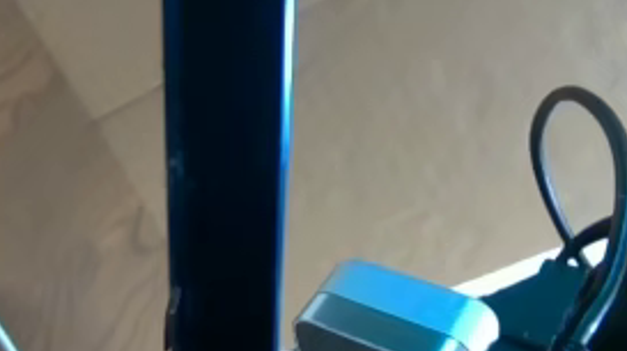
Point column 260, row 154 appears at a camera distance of 0.059 metres.
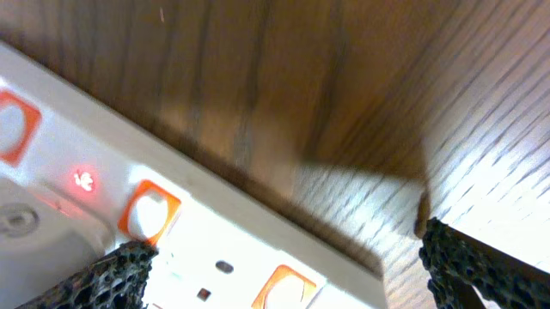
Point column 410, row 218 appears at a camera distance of 0.099 metres.
